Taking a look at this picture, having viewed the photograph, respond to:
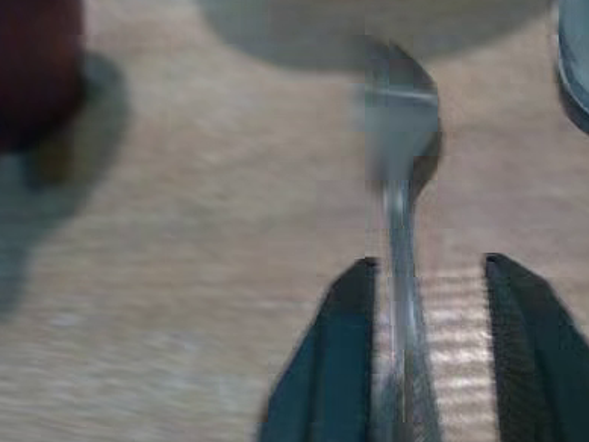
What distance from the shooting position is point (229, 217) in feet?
0.526

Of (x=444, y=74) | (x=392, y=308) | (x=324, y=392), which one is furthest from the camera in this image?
(x=444, y=74)

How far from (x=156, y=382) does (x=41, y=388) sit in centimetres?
2.9

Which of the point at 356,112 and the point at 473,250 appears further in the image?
the point at 356,112

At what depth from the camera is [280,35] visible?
0.196 m

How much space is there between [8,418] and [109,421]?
0.085 feet

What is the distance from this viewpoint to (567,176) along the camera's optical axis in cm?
13.6

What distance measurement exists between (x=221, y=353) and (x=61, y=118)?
9.9cm

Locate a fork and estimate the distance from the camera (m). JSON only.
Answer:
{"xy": [400, 130], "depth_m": 0.150}

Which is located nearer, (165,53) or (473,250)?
(473,250)

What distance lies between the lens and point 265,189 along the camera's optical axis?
0.162 meters

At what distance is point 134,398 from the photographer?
142 mm

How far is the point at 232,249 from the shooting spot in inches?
6.10

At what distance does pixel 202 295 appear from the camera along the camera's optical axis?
0.151 metres

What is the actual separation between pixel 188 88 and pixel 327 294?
0.391ft

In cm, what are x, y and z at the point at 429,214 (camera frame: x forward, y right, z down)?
(14.2, 3.2, -0.2)

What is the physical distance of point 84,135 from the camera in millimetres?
194

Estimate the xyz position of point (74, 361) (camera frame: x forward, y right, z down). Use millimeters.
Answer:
(152, -51, 33)
